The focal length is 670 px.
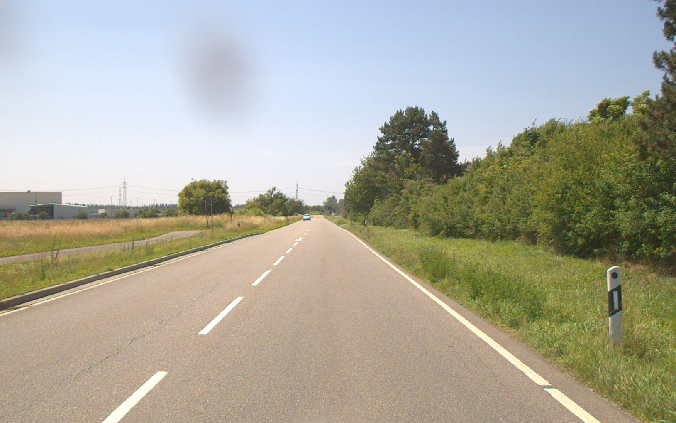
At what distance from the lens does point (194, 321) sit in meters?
9.84

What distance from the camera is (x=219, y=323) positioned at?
31.2 feet

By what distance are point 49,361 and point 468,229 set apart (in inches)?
1038

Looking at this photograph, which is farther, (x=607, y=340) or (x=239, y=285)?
(x=239, y=285)

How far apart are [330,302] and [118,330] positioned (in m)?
3.80

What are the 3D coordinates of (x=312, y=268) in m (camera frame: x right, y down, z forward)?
(-0.73, 1.54, 18.96)

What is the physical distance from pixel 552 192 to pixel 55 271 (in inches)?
535

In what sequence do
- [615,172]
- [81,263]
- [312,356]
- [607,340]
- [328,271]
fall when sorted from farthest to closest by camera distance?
[81,263] → [328,271] → [615,172] → [312,356] → [607,340]

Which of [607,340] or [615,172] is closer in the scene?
[607,340]

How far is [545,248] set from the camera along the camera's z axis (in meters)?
21.6

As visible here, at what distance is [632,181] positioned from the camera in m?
14.7

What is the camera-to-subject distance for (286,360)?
23.2ft

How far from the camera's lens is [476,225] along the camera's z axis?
30.9 meters

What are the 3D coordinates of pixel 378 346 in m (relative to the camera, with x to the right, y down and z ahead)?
(0.47, 1.51, 7.89)

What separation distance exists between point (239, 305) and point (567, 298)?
5569 millimetres

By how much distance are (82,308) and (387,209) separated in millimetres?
63573

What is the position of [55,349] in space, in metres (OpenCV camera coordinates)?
(-3.37, 1.57, 8.03)

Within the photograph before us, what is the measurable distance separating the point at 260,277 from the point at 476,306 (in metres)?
6.79

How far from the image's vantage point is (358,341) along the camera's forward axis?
8.05 m

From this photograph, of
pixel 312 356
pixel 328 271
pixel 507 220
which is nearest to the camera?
pixel 312 356

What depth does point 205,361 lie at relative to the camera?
23.2 ft

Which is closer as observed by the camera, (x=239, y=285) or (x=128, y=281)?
(x=239, y=285)

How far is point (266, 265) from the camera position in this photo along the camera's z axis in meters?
19.9
